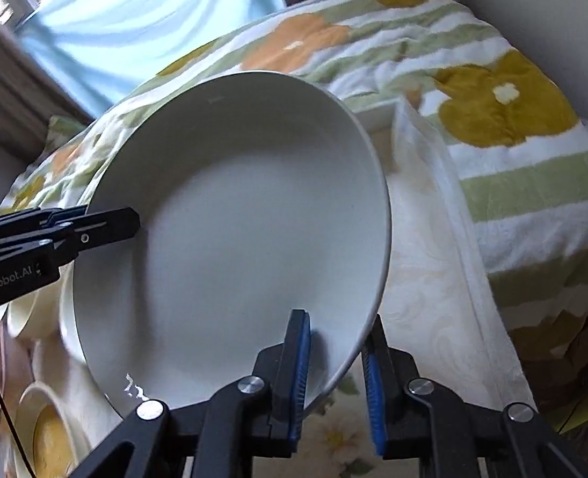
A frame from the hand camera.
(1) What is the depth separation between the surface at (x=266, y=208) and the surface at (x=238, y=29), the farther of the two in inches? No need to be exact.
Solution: 29 inches.
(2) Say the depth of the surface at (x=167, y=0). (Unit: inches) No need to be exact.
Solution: 39 inches.
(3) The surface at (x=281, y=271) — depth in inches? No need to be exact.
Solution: 6 inches.
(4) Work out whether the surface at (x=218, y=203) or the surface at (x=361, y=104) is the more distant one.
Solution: The surface at (x=361, y=104).
